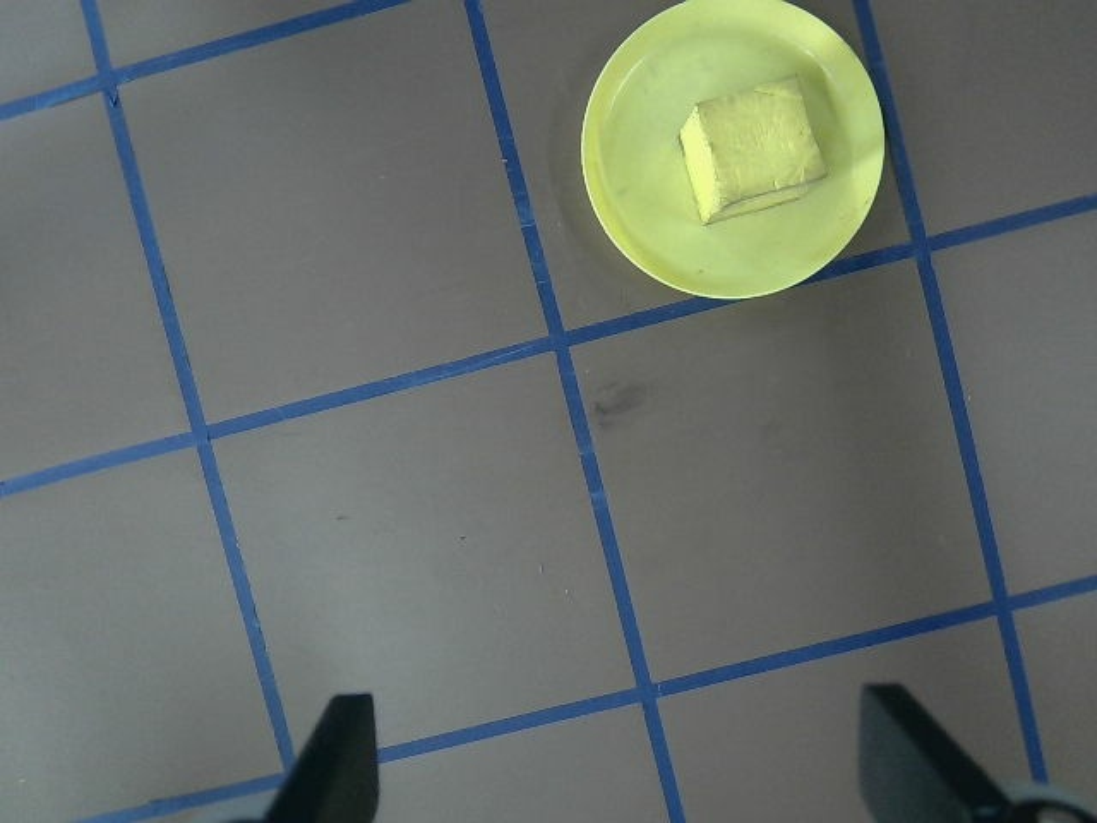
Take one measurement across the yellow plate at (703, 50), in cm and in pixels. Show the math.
True size ~ 18.4 cm
Edge pixels: (581, 149), (883, 149)
Size in pixels = 883 - 581 = 302 px
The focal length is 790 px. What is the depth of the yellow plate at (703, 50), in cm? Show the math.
Depth = focal length * true size / size in pixels = 790 * 18.4 / 302 = 48.1 cm
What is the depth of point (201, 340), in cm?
51.6
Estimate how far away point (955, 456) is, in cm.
50.8
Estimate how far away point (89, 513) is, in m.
0.525
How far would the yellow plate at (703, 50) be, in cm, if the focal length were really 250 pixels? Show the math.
Depth = focal length * true size / size in pixels = 250 * 18.4 / 302 = 15.2 cm
